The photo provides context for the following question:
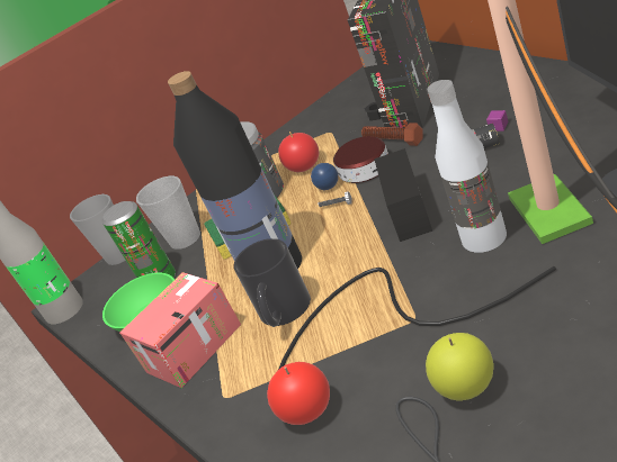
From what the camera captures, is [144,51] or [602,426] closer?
[602,426]

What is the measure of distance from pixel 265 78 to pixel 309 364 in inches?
35.16

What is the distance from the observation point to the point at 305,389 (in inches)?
35.61

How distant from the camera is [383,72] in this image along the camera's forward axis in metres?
1.303

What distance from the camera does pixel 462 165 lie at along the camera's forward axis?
983 mm

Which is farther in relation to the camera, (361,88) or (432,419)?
(361,88)

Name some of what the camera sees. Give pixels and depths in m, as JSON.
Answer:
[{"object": "cube", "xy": [498, 119], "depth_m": 1.252}, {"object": "bolt", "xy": [395, 133], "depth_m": 1.328}, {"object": "box", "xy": [181, 328], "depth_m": 1.045}]

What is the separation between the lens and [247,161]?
1.067 m

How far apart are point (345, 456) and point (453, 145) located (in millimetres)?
376

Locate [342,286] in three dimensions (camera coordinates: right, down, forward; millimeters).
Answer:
(45, 72, 1097)

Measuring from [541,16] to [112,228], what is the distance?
758mm

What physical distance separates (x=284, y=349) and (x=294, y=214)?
0.951 feet

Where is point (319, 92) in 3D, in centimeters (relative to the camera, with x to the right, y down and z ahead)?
(2.3, -29.7, 179.0)

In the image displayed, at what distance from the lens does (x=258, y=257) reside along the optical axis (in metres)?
1.107

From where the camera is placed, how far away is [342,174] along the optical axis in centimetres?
129.0

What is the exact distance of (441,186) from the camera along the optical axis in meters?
1.206

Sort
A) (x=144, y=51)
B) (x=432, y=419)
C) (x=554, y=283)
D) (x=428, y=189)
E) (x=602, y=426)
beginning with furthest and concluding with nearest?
(x=144, y=51), (x=428, y=189), (x=554, y=283), (x=432, y=419), (x=602, y=426)

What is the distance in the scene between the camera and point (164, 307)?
3.522 feet
